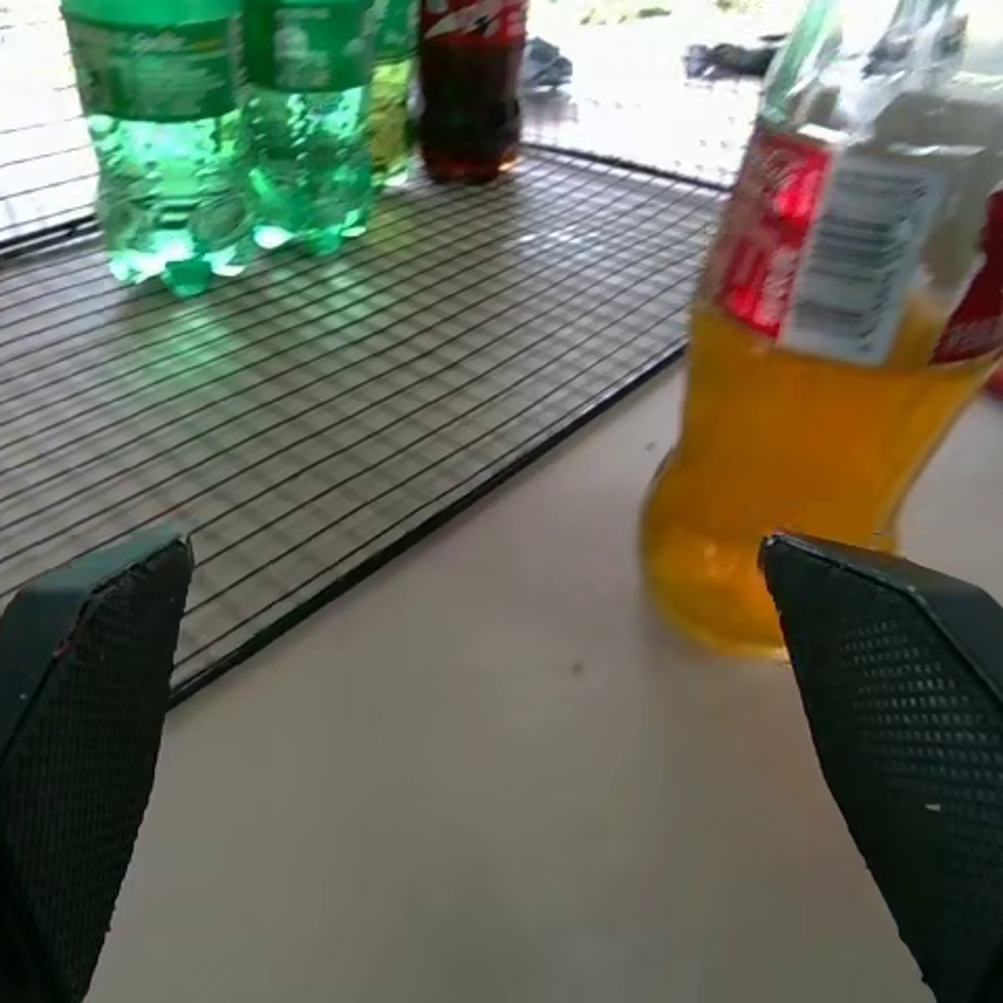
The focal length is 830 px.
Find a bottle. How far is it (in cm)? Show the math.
Location: (824, 356)
Edge pixels: (707, 265), (997, 359)
Size in the image = sqrt((997 - 707)^2 + (359 - 265)^2) = 305 px
Physical size: about 5.6 cm
Depth = focal length * physical size / size in the image = 830 * 5.6 / 305 = 15.2 cm
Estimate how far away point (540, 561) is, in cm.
21.6
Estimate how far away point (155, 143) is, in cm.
30.3
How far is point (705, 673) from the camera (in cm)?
18.8
